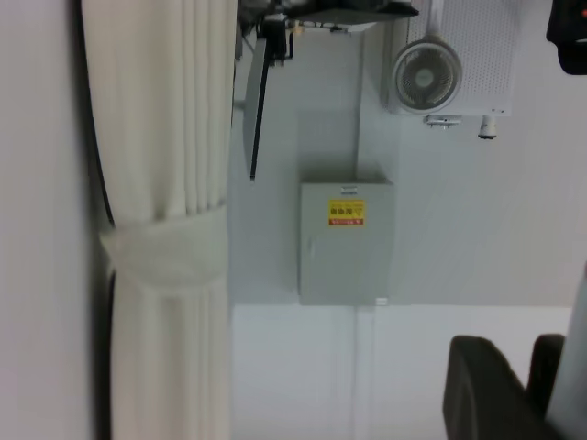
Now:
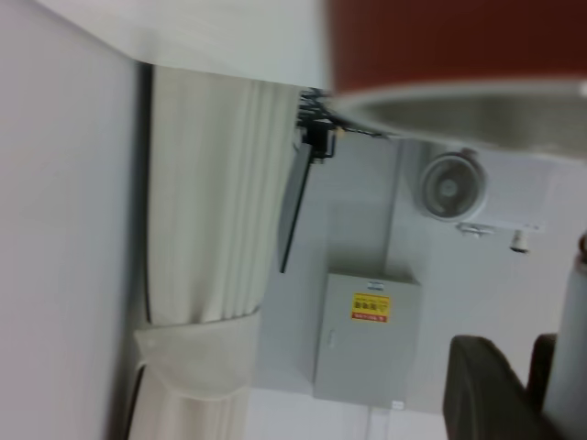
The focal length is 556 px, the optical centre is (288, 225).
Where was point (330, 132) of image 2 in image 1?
[287, 31]
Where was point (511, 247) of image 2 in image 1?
[479, 134]
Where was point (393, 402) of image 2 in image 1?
[377, 299]
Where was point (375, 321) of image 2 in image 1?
[352, 225]
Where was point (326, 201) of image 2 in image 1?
[291, 110]
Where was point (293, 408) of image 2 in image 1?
[281, 317]
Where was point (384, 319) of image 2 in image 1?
[361, 222]
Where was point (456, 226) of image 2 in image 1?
[423, 120]
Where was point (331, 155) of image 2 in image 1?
[291, 56]
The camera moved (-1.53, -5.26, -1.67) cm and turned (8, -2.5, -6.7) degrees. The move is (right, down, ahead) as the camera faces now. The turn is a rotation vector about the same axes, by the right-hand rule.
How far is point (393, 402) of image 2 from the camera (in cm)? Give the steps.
Same point in image 1: (377, 299)
Lens distortion: small
With the camera's turn undone = (377, 299) rotated by (-8, 2.5, 6.7) degrees = (391, 393)
Disparity in y = 393 - 402 = -9 px, too small to triangulate
Depth by eye ≈ 331.4 cm
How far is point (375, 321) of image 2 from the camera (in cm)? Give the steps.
Same point in image 1: (352, 225)
Lens distortion: small
With the camera's turn undone = (352, 225) rotated by (-8, 2.5, 6.7) degrees = (372, 312)
Disparity in y = 312 - 321 = -9 px, too small to triangulate
Depth by eye ≈ 324.0 cm
